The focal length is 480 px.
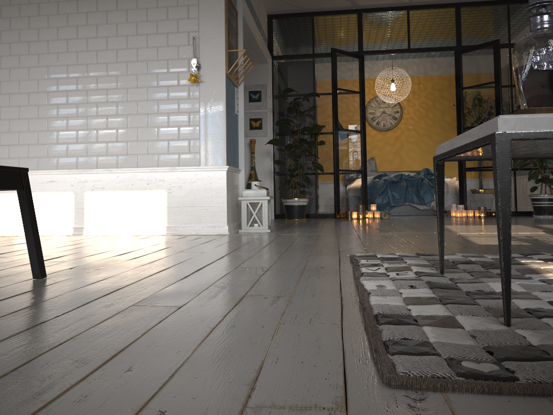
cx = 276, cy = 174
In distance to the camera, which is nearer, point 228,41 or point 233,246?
point 233,246

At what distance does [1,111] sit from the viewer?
444 cm

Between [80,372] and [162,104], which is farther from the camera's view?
[162,104]

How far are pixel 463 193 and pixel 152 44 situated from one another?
456cm

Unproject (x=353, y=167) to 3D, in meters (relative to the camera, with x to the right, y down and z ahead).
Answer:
(1.06, -0.10, 6.61)

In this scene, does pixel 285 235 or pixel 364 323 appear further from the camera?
pixel 285 235

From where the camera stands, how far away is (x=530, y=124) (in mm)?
1119

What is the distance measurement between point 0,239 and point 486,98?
5817 millimetres

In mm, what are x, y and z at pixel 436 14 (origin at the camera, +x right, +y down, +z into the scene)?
(2253, -2265, 6747)

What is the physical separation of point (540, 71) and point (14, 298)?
1717 mm

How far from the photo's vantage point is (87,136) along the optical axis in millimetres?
4324

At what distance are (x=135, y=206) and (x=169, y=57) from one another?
1.36 metres

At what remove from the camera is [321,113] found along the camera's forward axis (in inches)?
271

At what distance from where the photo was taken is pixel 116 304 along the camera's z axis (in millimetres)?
1475

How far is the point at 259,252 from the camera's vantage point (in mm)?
2802

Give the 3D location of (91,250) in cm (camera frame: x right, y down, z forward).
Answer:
(-116, 48, 299)

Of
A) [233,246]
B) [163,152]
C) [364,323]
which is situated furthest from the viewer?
[163,152]

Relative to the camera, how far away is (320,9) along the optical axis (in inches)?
271

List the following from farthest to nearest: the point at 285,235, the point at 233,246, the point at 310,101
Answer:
1. the point at 310,101
2. the point at 285,235
3. the point at 233,246

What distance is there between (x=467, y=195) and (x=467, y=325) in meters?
5.83

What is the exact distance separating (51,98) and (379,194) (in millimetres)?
4626

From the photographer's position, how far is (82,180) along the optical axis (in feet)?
14.2

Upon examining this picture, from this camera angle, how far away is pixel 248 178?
683 centimetres
